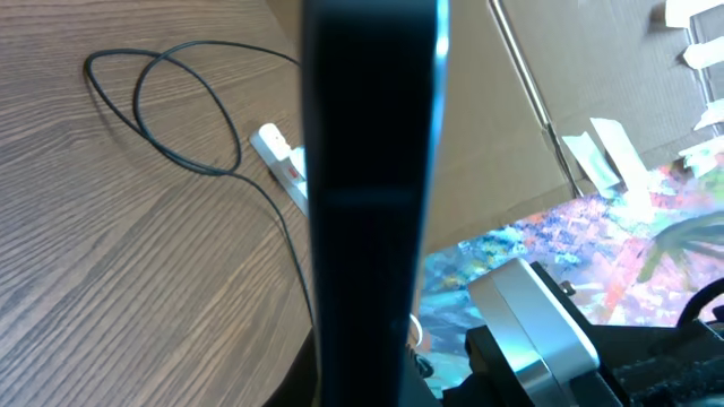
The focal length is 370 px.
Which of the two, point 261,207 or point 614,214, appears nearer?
point 261,207

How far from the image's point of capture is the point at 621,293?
1066mm

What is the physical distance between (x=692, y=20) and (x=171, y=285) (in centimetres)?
106.6

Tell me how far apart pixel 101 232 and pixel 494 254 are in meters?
0.985

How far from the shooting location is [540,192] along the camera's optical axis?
3.157 feet

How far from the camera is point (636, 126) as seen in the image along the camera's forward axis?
2.805ft

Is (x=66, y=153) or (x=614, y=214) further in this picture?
(x=614, y=214)

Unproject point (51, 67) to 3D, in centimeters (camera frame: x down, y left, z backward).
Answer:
(-13.1, 29.8, -34.8)

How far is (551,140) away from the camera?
35.54 inches

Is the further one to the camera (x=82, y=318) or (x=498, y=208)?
(x=498, y=208)

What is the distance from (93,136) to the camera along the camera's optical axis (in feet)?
1.169

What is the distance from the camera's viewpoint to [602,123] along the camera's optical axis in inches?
34.13

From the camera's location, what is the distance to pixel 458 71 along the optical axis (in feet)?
2.867

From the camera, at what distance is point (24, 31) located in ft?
1.119

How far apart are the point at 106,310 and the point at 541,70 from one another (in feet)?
3.007

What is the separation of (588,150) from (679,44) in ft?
0.886

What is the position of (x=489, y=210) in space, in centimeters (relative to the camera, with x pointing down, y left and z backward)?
(1.8, -34.4, -100.3)

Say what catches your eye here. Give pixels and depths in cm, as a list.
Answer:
- plain tan board [475, 148]: 94.1 cm
- brightly printed blue-and-pink sheet [543, 243]: 104.2 cm
